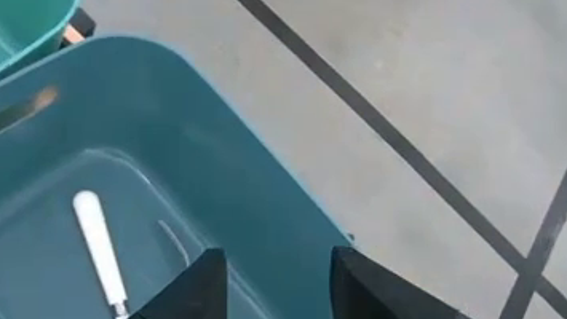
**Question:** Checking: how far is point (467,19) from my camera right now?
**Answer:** 217.3 cm

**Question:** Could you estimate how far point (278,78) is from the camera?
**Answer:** 161.3 cm

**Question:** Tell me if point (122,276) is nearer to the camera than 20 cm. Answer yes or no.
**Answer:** no

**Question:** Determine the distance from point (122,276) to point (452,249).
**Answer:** 145.1 cm

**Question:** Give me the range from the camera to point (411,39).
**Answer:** 196.9 cm

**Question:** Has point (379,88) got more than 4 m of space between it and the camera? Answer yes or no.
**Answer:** no

